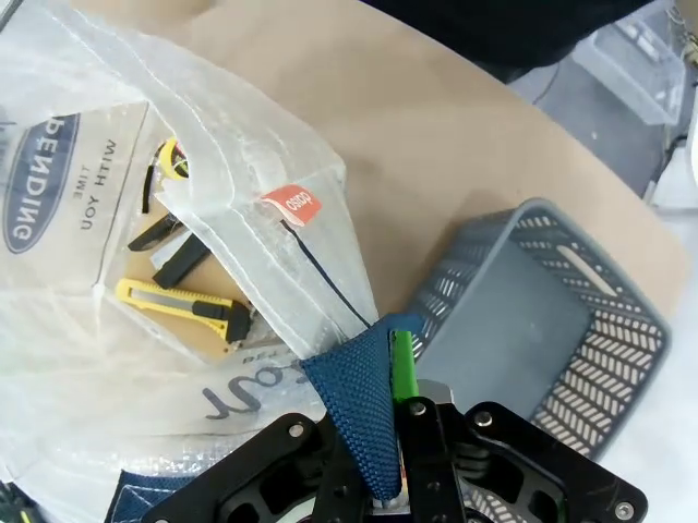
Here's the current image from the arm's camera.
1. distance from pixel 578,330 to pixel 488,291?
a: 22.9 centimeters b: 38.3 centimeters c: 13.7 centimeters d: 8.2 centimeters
c: 13.7 centimeters
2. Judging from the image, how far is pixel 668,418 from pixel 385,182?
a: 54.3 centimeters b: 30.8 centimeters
a: 54.3 centimeters
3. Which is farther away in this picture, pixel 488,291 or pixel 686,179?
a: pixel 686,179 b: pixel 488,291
a: pixel 686,179
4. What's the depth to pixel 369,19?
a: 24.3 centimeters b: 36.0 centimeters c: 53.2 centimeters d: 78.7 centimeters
b: 36.0 centimeters
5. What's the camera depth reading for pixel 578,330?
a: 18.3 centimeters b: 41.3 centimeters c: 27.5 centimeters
b: 41.3 centimeters
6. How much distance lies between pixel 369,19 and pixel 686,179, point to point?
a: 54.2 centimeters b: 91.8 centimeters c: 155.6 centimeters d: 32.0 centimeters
c: 155.6 centimeters
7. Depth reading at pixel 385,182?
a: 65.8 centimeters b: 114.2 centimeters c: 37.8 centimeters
c: 37.8 centimeters
